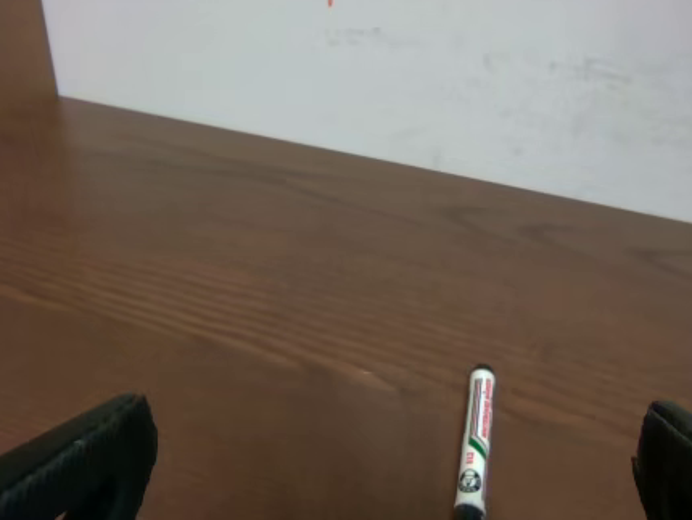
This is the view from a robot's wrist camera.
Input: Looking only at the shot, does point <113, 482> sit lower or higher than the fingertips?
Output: Lower
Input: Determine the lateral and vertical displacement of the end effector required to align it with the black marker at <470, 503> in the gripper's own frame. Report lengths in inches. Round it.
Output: 1in right and 6in down
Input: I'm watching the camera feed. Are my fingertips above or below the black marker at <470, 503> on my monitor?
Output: Above
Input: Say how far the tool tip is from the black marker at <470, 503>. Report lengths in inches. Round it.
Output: Roughly 7in
